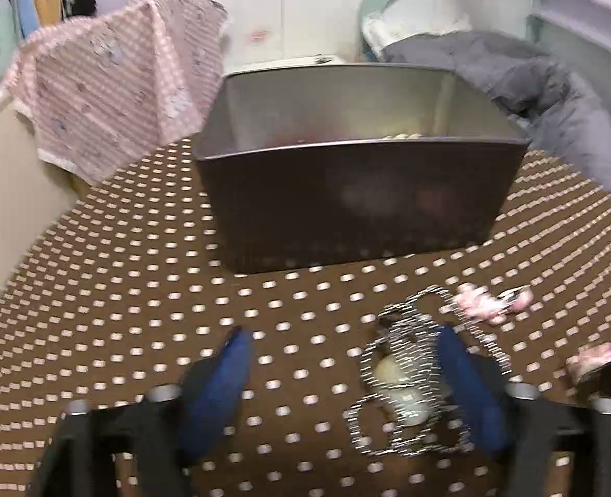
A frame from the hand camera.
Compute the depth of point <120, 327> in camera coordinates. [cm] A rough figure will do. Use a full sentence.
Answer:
The distance between the lens and point <120, 327> is 14 cm.
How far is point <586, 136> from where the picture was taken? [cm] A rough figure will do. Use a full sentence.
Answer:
The camera sees point <586, 136> at a depth of 50 cm.
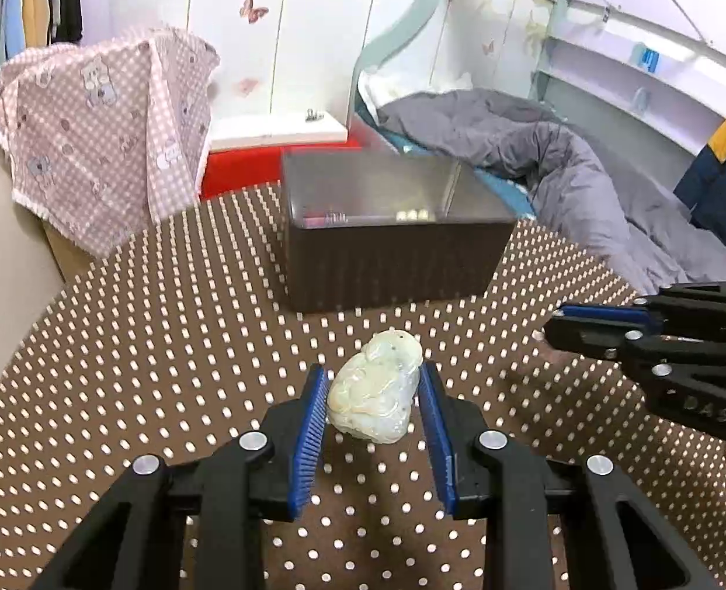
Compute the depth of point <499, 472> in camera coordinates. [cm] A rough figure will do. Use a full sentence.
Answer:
The distance between the lens and point <499, 472> is 7 cm.
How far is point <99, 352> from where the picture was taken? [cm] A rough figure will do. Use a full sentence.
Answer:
The camera sees point <99, 352> at a depth of 17 cm.
